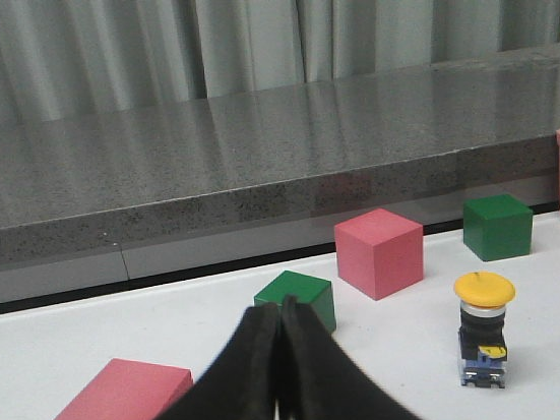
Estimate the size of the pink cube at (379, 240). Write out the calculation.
Real size ~ 8.9 cm
Edge pixels: (376, 210), (385, 296)
Apparent size = sqrt((385 - 376)**2 + (296 - 210)**2) = 86 px
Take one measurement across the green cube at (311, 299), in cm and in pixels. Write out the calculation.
Real size ~ 5.9 cm
Edge pixels: (269, 284), (334, 308)
Apparent size = sqrt((334 - 269)**2 + (308 - 284)**2) = 69 px
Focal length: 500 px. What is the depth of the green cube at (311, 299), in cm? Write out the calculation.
Depth = focal length * real size / apparent size = 500 * 5.9 / 69 = 42.8 cm
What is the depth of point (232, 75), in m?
1.12
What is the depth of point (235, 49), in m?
1.11
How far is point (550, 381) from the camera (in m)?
0.36
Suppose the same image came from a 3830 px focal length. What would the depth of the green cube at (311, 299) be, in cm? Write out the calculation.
Depth = focal length * real size / apparent size = 3830 * 5.9 / 69 = 327.5 cm
